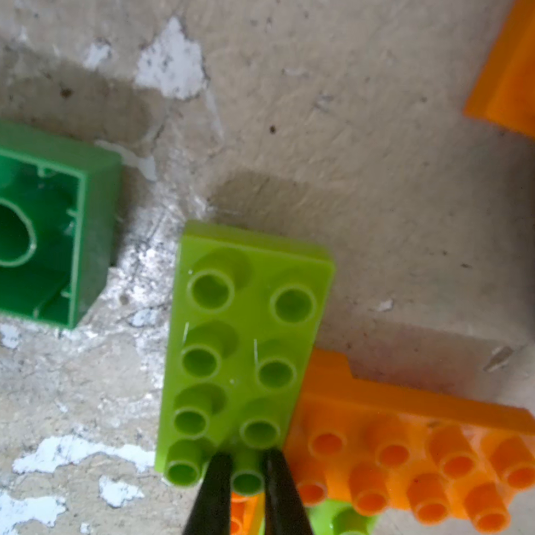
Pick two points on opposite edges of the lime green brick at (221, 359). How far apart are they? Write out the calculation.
Real span ≈ 3.0 cm
Edges: (168, 349), (303, 376)
Span in the image = √((303 − 168)² + (376 − 349)²) = 138 px
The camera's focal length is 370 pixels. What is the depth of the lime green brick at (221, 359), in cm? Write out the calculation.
Distance = focal length × real span ÷ span in the image = 370 × 3.0 ÷ 138 = 8.0 cm
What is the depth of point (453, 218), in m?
0.089
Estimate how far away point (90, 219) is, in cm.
6.9
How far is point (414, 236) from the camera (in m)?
0.091
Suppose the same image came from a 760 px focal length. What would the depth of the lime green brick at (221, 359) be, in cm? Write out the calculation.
Distance = focal length × real span ÷ span in the image = 760 × 3.0 ÷ 138 = 16.5 cm
